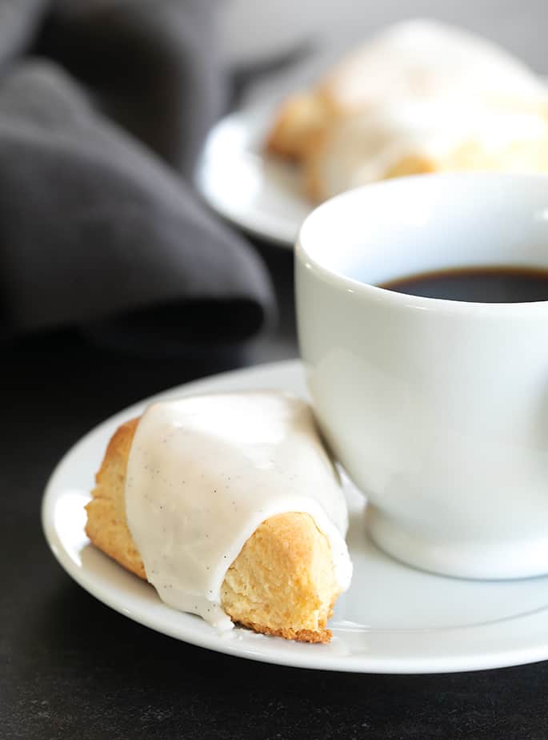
Operator: What's the camera's distance to the spot at pixel column 185, row 274? Answer in a sentence.
Robot: I'd say 53.0 cm.
Operator: Quick one: depth of the spot at pixel column 453, row 319? Tell me briefly.
Robot: About 38.6 cm.
Operator: What distance separates the second glazed scone at column 259, row 569 from the camera? Answer in a sentence.
Robot: I'd say 38.4 cm.
Operator: Find the depth of the spot at pixel column 381, row 231. Answer in a sentence.
Robot: That's 44.1 cm.
